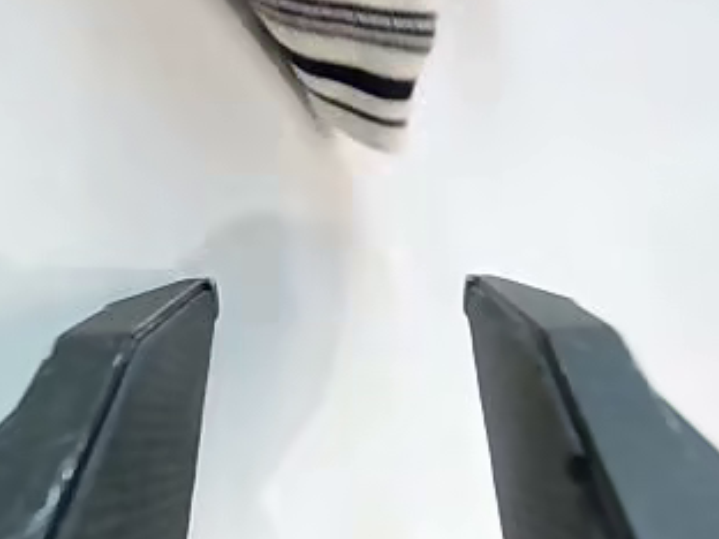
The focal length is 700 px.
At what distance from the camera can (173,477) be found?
0.267 ft

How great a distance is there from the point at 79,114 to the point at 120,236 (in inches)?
0.70

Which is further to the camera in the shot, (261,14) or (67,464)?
(261,14)

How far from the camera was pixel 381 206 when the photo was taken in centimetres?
14.1

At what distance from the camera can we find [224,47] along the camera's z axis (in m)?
0.12

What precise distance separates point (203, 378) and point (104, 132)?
1.50 inches

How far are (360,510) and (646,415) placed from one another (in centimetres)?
7.4

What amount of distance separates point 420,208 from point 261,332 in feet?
0.17

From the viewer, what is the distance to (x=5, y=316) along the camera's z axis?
0.09m

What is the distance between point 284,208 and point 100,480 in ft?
0.22

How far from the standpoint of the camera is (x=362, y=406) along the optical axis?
0.13 meters

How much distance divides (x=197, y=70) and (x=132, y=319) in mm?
50

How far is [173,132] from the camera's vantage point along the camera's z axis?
107 mm

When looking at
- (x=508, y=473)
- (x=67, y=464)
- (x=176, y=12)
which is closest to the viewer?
(x=67, y=464)

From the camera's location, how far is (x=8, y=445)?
62mm

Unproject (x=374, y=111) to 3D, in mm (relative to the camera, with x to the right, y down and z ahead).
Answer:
(3, -28, 123)

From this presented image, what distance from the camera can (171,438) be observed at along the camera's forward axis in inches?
3.17

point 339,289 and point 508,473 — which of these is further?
point 339,289

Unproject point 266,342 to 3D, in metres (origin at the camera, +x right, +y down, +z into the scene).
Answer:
(-0.016, 0.012, 0.117)

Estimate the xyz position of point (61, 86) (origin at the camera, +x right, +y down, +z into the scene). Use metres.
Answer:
(-0.041, -0.025, 0.095)

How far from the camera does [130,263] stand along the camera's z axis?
10.0 cm

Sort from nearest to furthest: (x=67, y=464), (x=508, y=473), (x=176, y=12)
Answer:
1. (x=67, y=464)
2. (x=508, y=473)
3. (x=176, y=12)

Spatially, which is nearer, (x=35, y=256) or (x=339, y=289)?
(x=35, y=256)
